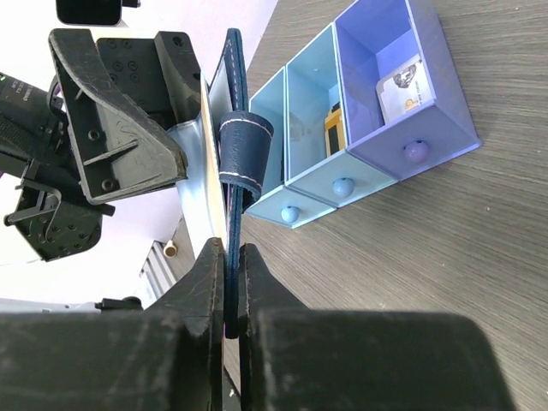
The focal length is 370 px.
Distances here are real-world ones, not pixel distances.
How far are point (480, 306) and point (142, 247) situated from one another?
68.8 centimetres

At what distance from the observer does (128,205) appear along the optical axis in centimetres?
75.4

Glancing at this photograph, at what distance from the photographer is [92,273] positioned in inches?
30.03

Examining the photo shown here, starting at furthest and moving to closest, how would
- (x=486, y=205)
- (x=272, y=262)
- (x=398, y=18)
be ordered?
(x=272, y=262)
(x=398, y=18)
(x=486, y=205)

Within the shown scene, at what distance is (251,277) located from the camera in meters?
0.100

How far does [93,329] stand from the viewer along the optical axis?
0.104 ft

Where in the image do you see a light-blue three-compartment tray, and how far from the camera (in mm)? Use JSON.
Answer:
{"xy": [355, 163], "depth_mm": 326}

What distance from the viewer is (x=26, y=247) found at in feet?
1.015

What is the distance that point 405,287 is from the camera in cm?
32.0

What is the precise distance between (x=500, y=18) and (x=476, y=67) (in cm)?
4.3

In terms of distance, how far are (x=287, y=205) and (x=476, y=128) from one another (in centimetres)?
18.4

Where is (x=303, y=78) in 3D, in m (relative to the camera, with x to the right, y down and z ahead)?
(0.034, -0.150, 0.442)

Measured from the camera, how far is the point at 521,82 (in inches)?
11.68

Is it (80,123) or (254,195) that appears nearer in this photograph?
(254,195)

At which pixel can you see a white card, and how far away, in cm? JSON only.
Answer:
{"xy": [401, 85], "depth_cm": 36.1}

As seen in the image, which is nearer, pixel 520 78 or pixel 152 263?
pixel 520 78

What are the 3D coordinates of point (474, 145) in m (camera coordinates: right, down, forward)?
(0.158, -0.047, 0.307)

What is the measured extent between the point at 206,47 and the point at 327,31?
386 millimetres

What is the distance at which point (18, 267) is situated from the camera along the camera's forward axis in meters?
0.681
